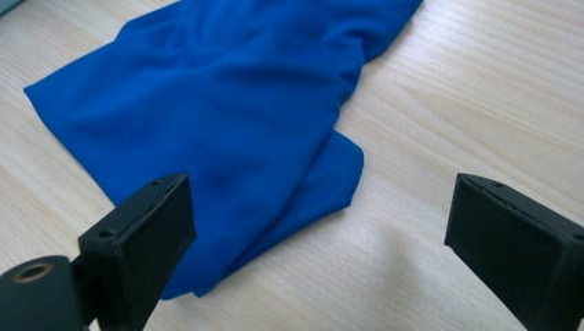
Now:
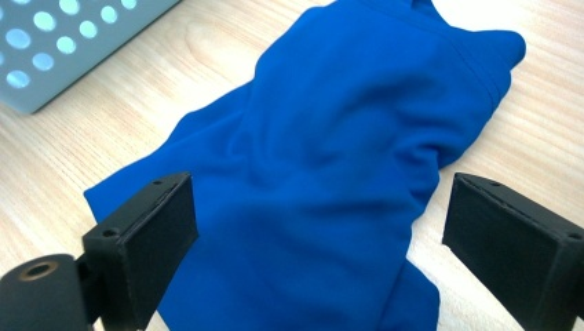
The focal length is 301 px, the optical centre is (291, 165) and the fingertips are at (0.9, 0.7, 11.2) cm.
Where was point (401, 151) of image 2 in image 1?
[329, 36]
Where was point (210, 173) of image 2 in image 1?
[149, 64]
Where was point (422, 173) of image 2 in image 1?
[348, 57]
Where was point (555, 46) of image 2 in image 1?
out of view
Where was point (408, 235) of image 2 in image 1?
[336, 111]
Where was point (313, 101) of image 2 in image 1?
out of view
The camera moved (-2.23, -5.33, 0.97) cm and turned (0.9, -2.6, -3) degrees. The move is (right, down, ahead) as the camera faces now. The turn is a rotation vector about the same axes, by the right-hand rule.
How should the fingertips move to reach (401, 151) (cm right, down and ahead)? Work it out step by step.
Same point in image 1: (329, 36)
Lens distortion: small
With the camera's turn undone = (329, 36) rotated by (-0.9, 2.6, 3) degrees = (349, 43)
Parallax in y = 43 − 151 = -108 px
Pixels from centre = 43 − 165 = -122 px
Depth = (focal length × move down − pixels from centre × move ahead) ÷ parallax = (301 × (-5.33) − (-122) × 0.97) ÷ (-108) = (-1604.33 − (-118.34)) ÷ (-108) = -1485.99 ÷ (-108) = 13.8 cm
Right of the camera = (x − centre x) × depth ÷ focal length = (401 − 291) × 13.8 ÷ 301 = 5.0 cm
Down from the camera = (y − centre y) × depth ÷ focal length = (151 − 165) × 13.8 ÷ 301 = -0.6 cm
From the fingertips = (right, down, depth) − fingertips = (5.0, -0.6, 13.8) − (0.9, 0.7, 11.2) = (4.1, -1.3, 2.6) cm
Between the fingers? no
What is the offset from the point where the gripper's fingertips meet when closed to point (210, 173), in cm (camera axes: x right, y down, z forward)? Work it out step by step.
Same point in image 1: (149, 64)
Lens distortion: small
With the camera's turn undone = (149, 64) rotated by (-0.9, 2.6, 3) degrees = (171, 64)
Parallax in y = 64 − 173 = -109 px
Pixels from centre = 64 − 165 = -101 px
Depth = (focal length × move down − pixels from centre × move ahead) ÷ parallax = (301 × (-5.33) − (-101) × 0.97) ÷ (-109) = (-1604.33 − (-97.97)) ÷ (-109) = -1506.36 ÷ (-109) = 13.8 cm
Right of the camera = (x − centre x) × depth ÷ focal length = (210 − 291) × 13.8 ÷ 301 = -3.7 cm
Down from the camera = (y − centre y) × depth ÷ focal length = (173 − 165) × 13.8 ÷ 301 = 0.4 cm
From the fingertips = (right, down, depth) − fingertips = (-3.7, 0.4, 13.8) − (0.9, 0.7, 11.2) = (-4.6, -0.3, 2.6) cm
Between the fingers? no
